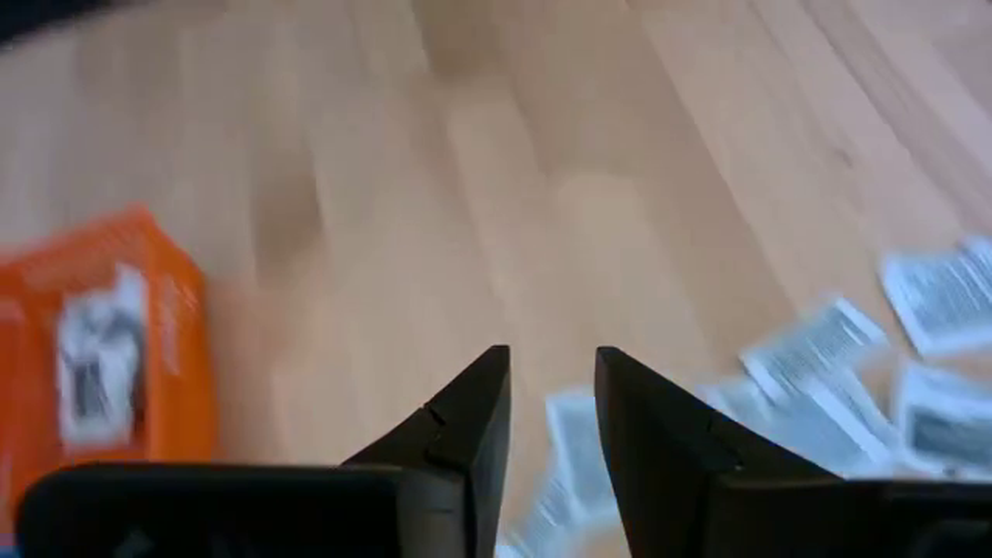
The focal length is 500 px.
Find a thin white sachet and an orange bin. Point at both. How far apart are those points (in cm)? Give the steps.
Thin white sachet: pixel (822, 347), depth ~ 23.8 cm
Orange bin: pixel (70, 268), depth ~ 28.5 cm
Difference in the image plane ~ 40.3 cm
Depth difference = 28.5 - 23.8 = 4.7 cm
Straight-line distance = sqrt(difference in the image plane**2 + depth difference**2) = sqrt(40.3**2 + 4.7**2) = 40.6 cm
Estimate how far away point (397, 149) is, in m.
0.322
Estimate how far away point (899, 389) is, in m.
0.221
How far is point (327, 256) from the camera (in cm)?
30.4
